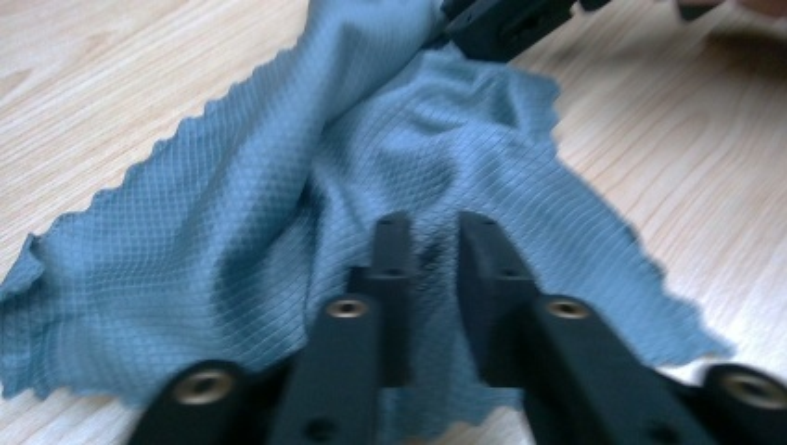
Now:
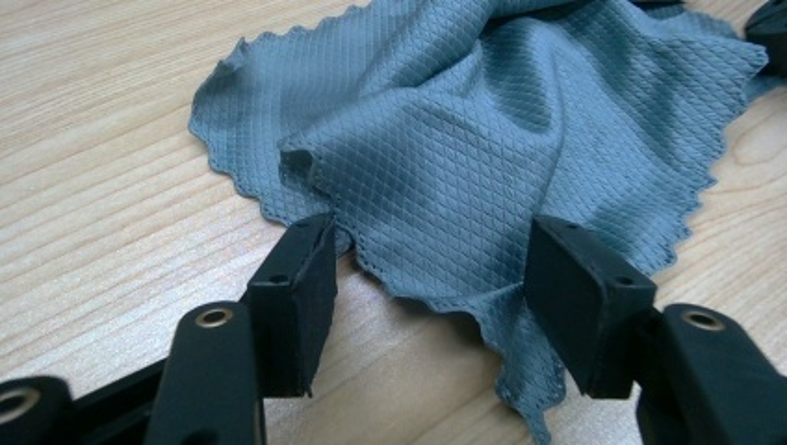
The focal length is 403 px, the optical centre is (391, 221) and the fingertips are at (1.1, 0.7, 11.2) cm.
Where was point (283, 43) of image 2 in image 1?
[87, 219]
